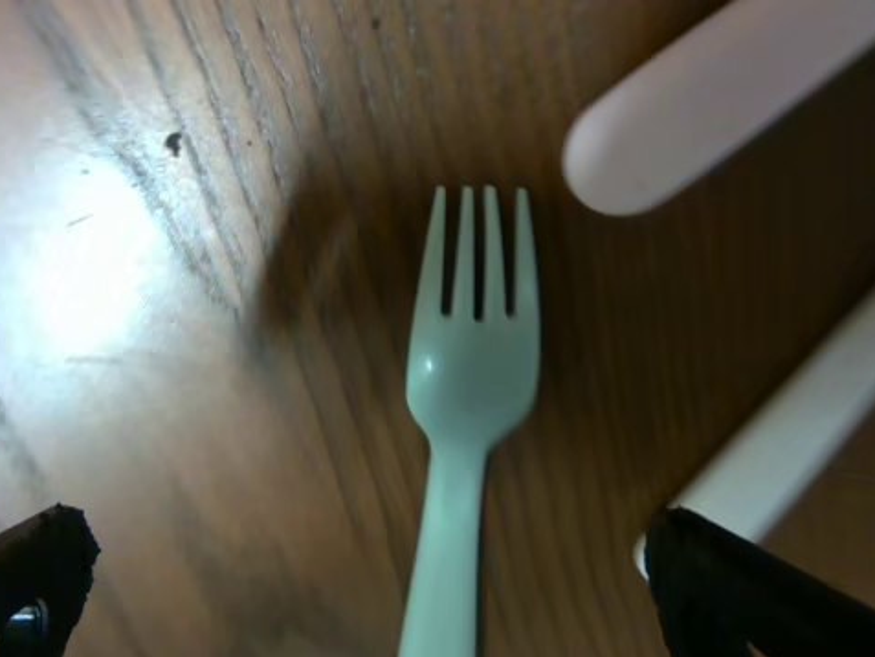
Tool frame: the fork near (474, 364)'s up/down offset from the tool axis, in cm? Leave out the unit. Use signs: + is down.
-1.6
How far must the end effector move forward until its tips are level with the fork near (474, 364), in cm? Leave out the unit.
3.0
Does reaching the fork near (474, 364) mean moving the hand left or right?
right
